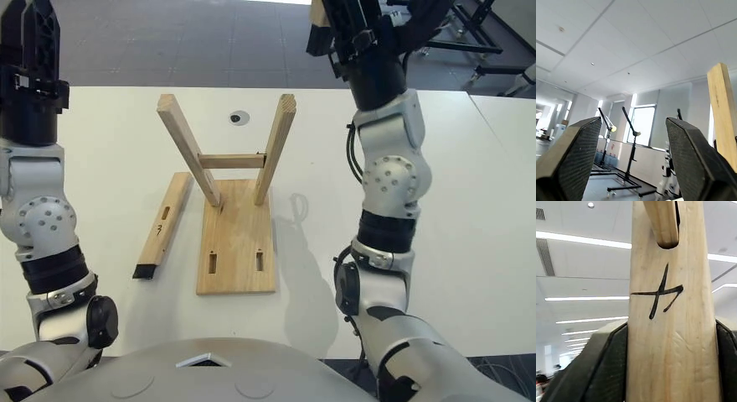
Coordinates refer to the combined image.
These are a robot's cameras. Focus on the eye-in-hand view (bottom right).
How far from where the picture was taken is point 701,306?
0.08 meters

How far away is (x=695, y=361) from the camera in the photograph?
7.1 centimetres

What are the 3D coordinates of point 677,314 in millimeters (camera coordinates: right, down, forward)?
(19, 6, 80)

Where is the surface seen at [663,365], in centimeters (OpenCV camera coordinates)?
(1.2, 2.8, 7.5)

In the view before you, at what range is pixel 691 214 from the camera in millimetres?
96

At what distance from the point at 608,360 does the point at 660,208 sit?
63 mm

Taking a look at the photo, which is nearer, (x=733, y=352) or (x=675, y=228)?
(x=733, y=352)

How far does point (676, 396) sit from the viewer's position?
0.07m

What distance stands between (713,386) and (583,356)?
0.173ft

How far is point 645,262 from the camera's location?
0.309 feet

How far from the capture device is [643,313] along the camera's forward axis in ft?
0.28

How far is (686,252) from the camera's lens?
0.09 meters

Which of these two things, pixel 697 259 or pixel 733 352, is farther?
pixel 697 259

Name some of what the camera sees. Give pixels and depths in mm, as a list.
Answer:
- spare leg [670, 280]: 86 mm

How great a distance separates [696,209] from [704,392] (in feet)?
0.31

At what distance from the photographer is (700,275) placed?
0.277 ft

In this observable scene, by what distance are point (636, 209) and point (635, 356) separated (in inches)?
3.22
